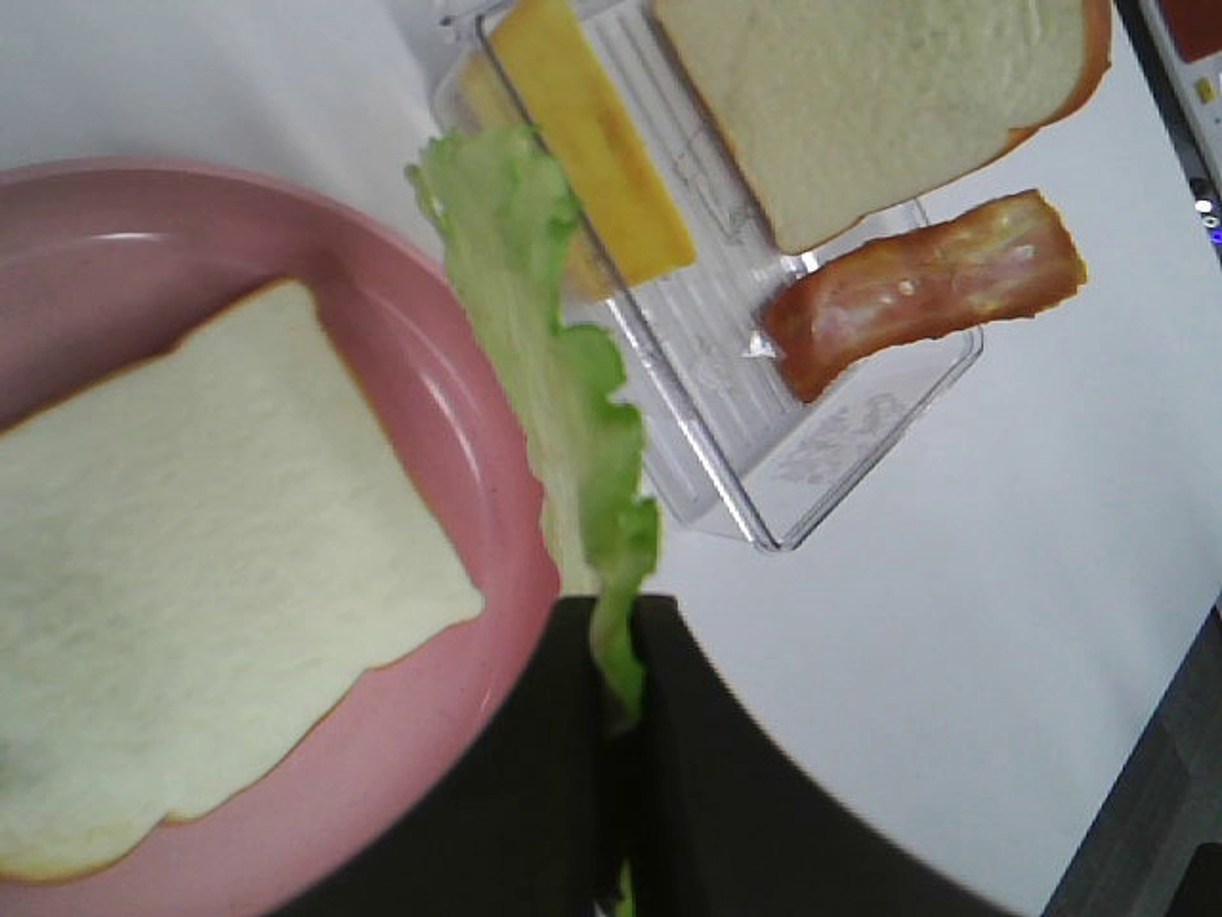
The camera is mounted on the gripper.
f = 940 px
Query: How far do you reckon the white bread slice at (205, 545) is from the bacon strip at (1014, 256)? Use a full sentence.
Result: Measured in 3D, the distance from the white bread slice at (205, 545) to the bacon strip at (1014, 256) is 10.9 inches.
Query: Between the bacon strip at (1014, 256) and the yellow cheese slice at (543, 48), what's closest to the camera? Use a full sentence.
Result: When the bacon strip at (1014, 256) and the yellow cheese slice at (543, 48) are compared by distance to the camera, the closer is the yellow cheese slice.
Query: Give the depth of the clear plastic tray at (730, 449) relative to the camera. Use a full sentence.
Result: The camera depth at the clear plastic tray at (730, 449) is 13.9 inches.
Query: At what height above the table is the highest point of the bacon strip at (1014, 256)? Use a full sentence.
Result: Measured up from the table, the highest point of the bacon strip at (1014, 256) is at 3.5 inches.
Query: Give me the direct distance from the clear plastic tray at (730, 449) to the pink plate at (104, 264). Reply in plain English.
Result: Straight-line distance, the clear plastic tray at (730, 449) to the pink plate at (104, 264): 8.4 inches.
